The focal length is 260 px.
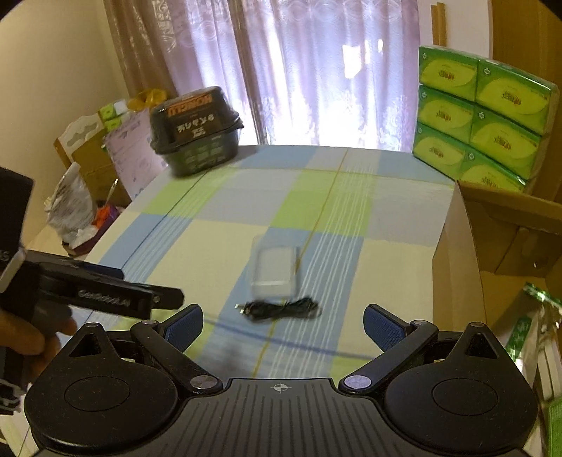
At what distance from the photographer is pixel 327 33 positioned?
976 millimetres

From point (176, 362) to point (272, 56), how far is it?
1.465 meters

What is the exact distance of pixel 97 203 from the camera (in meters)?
1.027

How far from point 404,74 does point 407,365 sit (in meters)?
1.379

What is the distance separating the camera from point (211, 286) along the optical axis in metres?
0.344

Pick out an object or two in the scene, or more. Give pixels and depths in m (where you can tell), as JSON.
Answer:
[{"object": "coiled black cable", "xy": [279, 310]}, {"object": "dark lidded plastic tub", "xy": [197, 132], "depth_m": 0.497}, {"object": "open brown cardboard box", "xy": [492, 253], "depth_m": 0.255}]

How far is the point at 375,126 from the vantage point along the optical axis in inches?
49.79

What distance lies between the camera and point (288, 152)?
0.579m

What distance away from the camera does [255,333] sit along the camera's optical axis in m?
0.288

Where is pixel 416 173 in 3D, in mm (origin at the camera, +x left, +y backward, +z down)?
(-268, -456, -138)

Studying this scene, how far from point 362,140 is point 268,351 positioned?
4.530 ft

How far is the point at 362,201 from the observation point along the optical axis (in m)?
0.419

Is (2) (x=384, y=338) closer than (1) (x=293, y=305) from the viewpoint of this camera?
Yes

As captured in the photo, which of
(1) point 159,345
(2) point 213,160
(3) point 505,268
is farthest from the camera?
(2) point 213,160

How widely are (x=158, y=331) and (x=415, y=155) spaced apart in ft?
1.877

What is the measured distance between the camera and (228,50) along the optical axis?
1102mm

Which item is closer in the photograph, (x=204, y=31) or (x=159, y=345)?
(x=159, y=345)

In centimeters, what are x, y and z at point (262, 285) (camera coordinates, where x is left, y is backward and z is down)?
(2.2, -33.4, 5.4)
